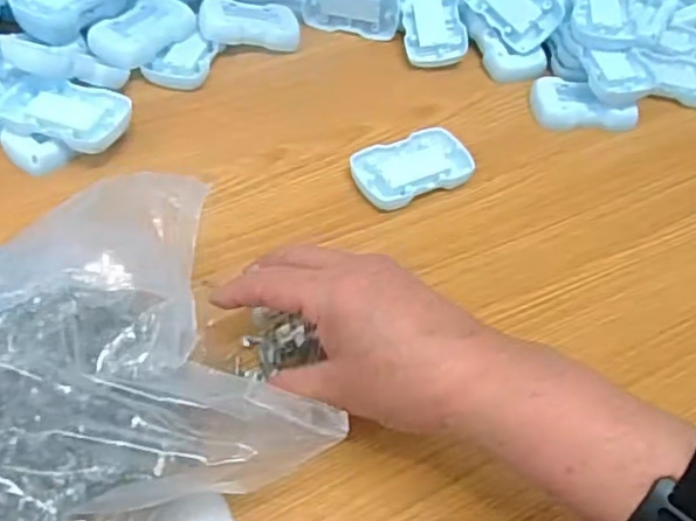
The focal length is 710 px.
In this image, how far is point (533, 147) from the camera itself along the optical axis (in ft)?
1.883

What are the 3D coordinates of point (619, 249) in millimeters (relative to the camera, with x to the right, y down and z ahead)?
(198, -9, 511)

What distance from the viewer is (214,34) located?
0.601m

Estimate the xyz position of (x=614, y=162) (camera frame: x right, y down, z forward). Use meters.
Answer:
(0.218, -0.080, 0.570)

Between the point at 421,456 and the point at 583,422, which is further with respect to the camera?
the point at 421,456

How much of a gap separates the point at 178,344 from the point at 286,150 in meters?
0.284

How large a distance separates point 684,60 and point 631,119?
11.3cm

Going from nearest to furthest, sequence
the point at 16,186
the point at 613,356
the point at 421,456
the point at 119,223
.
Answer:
the point at 119,223 < the point at 421,456 < the point at 613,356 < the point at 16,186

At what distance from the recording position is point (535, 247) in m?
0.503

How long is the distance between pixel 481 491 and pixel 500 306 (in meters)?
0.128

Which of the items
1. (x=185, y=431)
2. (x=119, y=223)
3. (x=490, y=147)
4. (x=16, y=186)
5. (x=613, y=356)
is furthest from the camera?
(x=490, y=147)

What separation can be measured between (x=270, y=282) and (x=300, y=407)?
0.265ft

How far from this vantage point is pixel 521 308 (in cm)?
47.0

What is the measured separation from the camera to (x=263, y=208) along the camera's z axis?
0.511m

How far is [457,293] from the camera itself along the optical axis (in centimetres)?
47.3

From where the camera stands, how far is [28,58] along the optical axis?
0.513 m

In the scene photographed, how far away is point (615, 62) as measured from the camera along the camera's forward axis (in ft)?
1.902

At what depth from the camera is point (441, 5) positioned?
63.3cm

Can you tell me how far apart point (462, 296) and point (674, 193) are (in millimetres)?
212

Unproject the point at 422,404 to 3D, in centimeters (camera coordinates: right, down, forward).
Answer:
(3.3, 6.3, 31.1)

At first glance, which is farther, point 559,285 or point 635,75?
point 635,75

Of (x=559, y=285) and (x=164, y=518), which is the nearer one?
(x=164, y=518)

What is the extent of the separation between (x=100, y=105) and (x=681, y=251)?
0.441 m
